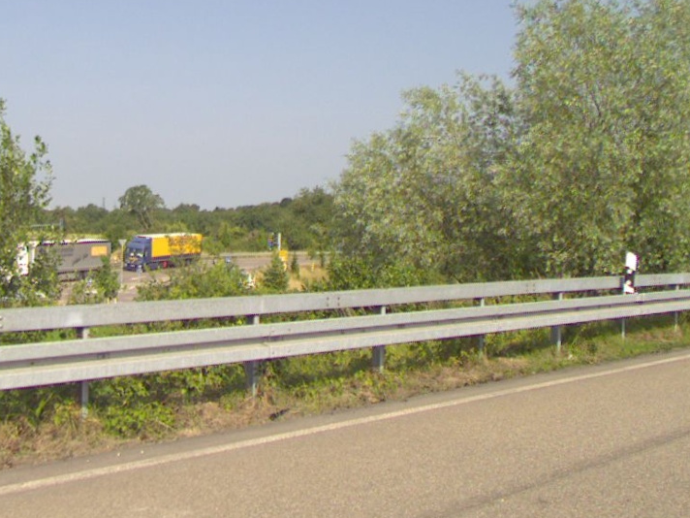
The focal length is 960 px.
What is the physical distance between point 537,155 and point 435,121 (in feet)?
15.7

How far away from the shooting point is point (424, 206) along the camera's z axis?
26.1 meters

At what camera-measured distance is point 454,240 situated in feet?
76.4

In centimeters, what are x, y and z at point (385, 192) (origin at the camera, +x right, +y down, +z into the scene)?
(87, -153, 2379)

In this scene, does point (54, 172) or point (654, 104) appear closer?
point (54, 172)

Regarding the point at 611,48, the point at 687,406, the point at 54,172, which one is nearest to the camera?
the point at 687,406

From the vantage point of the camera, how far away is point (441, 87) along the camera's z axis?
24234 millimetres

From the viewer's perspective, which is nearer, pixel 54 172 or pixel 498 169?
pixel 54 172

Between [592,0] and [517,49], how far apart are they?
2508 millimetres

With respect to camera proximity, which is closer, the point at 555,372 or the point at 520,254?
the point at 555,372

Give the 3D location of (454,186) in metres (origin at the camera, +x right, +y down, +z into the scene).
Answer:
(2.42, -1.64, 23.66)

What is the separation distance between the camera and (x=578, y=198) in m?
21.1

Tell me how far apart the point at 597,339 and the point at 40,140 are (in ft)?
27.6

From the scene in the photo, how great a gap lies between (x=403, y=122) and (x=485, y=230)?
3336mm

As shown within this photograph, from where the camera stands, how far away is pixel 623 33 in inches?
843

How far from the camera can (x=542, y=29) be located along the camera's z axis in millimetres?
21297

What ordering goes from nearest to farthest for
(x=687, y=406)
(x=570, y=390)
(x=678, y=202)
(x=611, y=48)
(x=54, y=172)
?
(x=687, y=406), (x=570, y=390), (x=54, y=172), (x=678, y=202), (x=611, y=48)

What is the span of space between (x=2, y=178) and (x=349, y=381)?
4.39 metres

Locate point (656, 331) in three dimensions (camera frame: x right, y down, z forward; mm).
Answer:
(4623, 1049, 16200)

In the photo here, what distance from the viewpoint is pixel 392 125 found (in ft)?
77.5

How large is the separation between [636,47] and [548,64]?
2295 millimetres

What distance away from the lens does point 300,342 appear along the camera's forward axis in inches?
357

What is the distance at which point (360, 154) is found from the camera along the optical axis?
25.9 m
